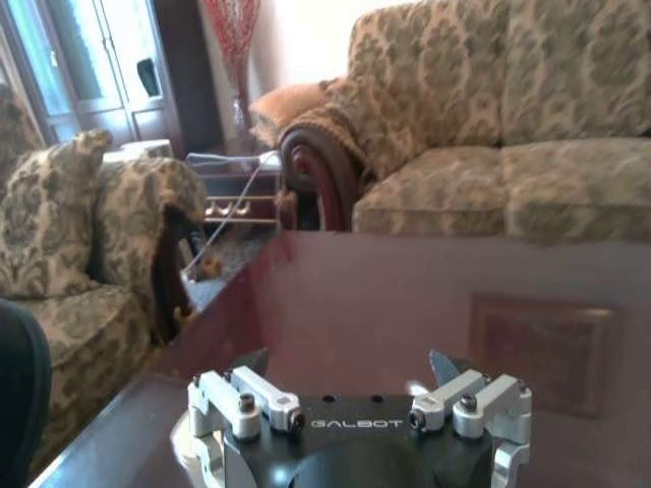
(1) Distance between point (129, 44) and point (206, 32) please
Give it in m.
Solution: The distance is about 0.49 meters.
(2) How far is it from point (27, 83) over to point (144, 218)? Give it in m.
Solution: I get 2.57 meters.
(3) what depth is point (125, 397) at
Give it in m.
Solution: Its depth is about 0.50 meters.
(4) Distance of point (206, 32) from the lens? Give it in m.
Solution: About 2.27 meters.
